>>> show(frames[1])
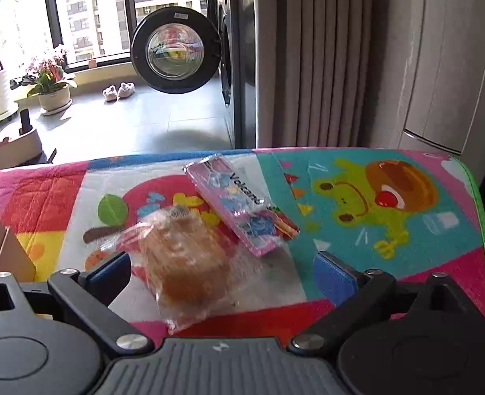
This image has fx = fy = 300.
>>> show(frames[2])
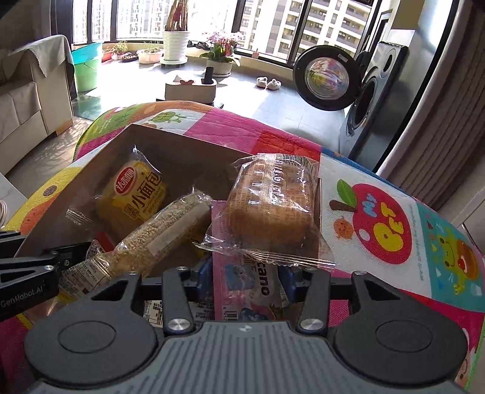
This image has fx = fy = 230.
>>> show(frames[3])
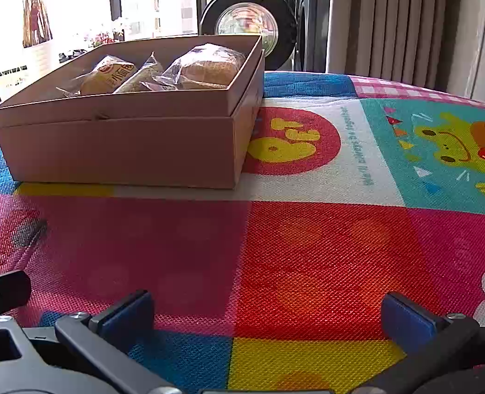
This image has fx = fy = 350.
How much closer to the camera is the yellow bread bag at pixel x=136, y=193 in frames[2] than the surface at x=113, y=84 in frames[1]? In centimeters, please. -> 189.4 cm.
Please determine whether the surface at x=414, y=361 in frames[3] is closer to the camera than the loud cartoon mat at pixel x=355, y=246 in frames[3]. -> Yes.
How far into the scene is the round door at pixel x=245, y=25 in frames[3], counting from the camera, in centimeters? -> 159.8 cm.
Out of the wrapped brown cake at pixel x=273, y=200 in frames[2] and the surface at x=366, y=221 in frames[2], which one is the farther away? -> The surface at x=366, y=221 in frames[2].
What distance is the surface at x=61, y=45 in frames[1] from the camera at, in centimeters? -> 169.8 cm.
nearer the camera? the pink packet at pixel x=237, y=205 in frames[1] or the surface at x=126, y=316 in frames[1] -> The surface at x=126, y=316 in frames[1].
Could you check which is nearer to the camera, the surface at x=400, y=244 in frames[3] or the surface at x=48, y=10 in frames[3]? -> The surface at x=400, y=244 in frames[3].
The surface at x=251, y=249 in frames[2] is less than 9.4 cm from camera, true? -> No.
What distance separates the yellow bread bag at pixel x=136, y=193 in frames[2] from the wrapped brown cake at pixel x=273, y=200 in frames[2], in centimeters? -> 11.2 cm.
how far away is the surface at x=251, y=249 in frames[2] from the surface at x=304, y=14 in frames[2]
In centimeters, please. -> 242.2 cm.
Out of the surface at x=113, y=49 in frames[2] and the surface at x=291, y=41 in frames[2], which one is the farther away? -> The surface at x=113, y=49 in frames[2].
